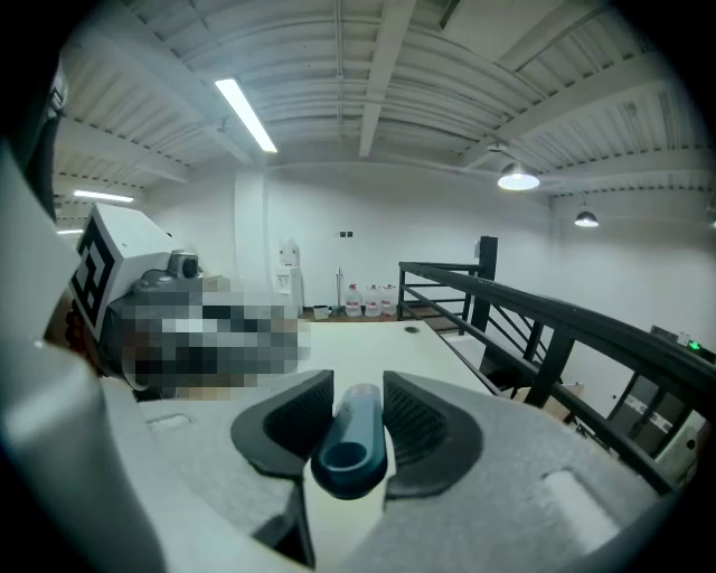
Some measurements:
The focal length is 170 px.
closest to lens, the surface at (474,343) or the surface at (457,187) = the surface at (474,343)
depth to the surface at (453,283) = 2.6ft
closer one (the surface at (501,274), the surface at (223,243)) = the surface at (223,243)
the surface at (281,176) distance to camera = 8.0ft
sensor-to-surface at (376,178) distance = 8.6ft
